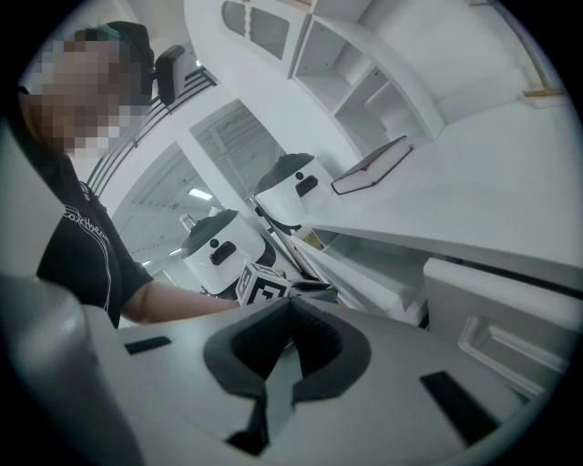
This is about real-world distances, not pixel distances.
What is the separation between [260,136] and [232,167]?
3.639ft

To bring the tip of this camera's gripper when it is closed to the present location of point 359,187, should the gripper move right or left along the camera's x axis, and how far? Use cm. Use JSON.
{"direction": "right", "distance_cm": 17.2}

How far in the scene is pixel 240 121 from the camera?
2.09 metres

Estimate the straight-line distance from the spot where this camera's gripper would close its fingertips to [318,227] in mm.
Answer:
237

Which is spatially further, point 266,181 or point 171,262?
point 171,262

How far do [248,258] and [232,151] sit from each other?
3.04m

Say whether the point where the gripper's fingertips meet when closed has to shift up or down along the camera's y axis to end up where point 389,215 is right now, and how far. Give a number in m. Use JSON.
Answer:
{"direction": "up", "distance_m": 0.072}

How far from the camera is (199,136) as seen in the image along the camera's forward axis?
1554 millimetres

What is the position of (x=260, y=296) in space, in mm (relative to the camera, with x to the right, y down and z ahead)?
(-47, 103, 201)

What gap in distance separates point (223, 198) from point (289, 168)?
102.1 cm

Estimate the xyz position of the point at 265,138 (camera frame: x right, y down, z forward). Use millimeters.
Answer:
(-667, -2389, 3149)

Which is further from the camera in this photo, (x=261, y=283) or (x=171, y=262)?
(x=171, y=262)

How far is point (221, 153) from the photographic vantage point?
2.54m

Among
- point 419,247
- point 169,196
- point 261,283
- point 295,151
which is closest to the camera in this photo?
point 419,247

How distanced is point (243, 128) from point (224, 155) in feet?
2.33

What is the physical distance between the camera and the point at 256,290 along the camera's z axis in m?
0.20

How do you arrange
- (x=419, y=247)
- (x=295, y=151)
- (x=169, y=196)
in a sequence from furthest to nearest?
(x=169, y=196), (x=295, y=151), (x=419, y=247)

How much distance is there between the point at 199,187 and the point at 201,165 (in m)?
2.08

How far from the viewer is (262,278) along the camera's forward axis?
0.672 feet

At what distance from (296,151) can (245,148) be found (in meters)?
2.38

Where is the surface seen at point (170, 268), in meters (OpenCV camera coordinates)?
(-5.351, 1.661, 4.850)

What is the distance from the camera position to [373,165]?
254 millimetres

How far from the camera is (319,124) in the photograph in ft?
2.65

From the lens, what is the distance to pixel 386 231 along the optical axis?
0.13m

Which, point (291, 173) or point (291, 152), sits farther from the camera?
point (291, 152)

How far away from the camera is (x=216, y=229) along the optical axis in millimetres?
774

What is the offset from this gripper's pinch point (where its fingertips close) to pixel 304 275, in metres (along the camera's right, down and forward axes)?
(0.116, 0.310, 0.979)
